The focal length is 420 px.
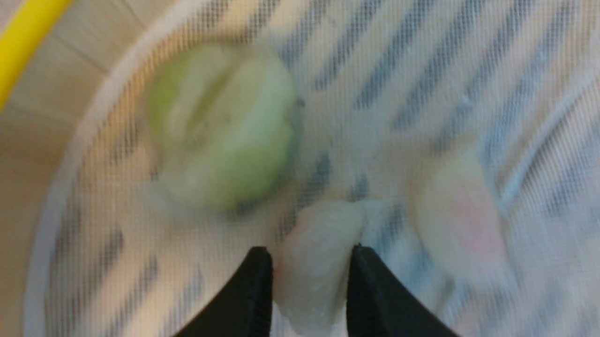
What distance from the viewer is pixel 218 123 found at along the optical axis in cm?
11.3

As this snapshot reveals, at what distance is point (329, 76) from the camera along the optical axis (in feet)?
0.41

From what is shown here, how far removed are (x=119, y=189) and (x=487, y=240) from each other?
0.10m

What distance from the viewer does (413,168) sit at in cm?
12.0

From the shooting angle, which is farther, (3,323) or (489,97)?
(489,97)

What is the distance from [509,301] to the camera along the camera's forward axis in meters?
0.13

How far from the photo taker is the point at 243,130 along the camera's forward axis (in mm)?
116

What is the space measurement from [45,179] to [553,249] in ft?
0.48

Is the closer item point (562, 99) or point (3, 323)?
point (3, 323)

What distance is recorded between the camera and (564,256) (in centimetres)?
12.8

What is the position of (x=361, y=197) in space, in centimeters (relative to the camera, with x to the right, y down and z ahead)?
(1.7, 0.7, 12.4)

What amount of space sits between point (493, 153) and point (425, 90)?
28 millimetres

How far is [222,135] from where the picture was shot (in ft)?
0.38

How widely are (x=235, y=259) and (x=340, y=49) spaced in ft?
0.23

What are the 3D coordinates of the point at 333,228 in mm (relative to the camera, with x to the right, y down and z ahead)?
(9, 15, 115)

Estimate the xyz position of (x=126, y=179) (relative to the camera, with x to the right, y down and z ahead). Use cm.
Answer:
(-5.0, 0.2, 12.2)

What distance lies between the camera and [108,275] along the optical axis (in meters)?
0.12

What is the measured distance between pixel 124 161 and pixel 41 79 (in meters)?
0.03

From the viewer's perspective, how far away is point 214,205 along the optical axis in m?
0.12

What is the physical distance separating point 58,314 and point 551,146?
0.15 meters
